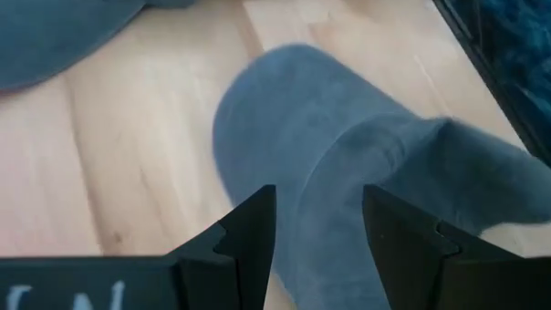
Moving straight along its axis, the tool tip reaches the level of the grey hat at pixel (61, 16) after 10.7 cm.
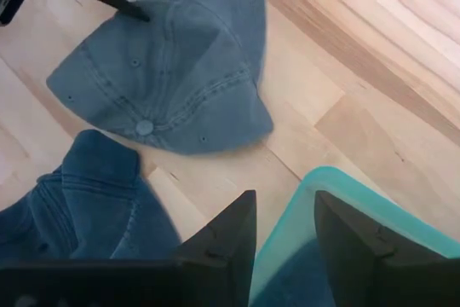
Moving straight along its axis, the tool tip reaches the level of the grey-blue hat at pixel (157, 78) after 15.4 cm.
